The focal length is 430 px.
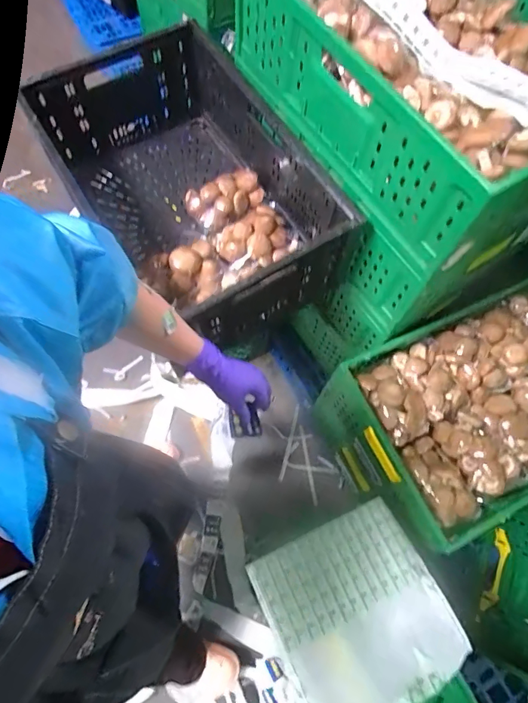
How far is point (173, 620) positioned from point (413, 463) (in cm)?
51.4

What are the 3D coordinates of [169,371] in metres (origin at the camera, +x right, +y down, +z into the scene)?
(-0.299, 0.064, 1.363)

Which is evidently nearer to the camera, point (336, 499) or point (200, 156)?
point (200, 156)

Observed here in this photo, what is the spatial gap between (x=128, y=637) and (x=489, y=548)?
38.39 inches

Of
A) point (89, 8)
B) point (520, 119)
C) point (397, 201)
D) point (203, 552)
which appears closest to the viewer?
point (520, 119)

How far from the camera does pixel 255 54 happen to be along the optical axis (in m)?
0.803

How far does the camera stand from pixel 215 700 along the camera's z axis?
1.042m

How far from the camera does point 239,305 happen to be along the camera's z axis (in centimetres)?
73.0

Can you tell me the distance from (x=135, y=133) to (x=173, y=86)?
13.9 centimetres

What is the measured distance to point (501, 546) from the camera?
1110mm

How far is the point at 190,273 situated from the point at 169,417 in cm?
63.2

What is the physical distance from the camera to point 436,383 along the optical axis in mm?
905

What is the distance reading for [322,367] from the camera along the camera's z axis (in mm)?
1255

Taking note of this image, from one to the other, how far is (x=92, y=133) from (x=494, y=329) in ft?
3.262

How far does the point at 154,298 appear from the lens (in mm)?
491

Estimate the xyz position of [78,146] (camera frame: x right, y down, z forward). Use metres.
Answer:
(-0.410, -0.454, 0.949)

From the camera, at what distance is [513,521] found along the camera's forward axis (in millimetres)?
1132

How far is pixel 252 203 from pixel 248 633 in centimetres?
104.8

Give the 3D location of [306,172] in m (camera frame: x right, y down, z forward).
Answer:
(0.078, -0.332, 0.796)

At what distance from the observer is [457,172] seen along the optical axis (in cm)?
53.6

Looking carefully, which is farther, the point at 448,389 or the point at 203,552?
the point at 203,552

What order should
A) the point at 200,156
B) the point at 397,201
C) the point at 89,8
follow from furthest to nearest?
the point at 89,8 > the point at 200,156 > the point at 397,201

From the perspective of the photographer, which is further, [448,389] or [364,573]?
[448,389]
